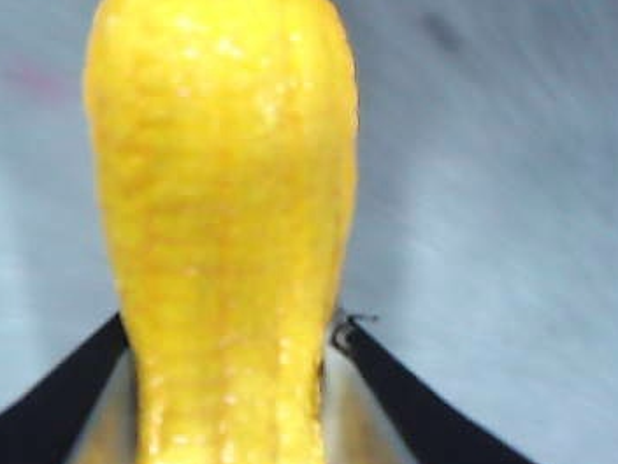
* **camera depth of the yellow-orange corn seen at (220, 217) (cm):** 11.3
* **larger camera distance the spot at (287, 287) or the blurred grey table seen at (571, 111):** blurred grey table seen at (571, 111)
* **the spot at (457, 373) depth from viewpoint (cm):** 19.8
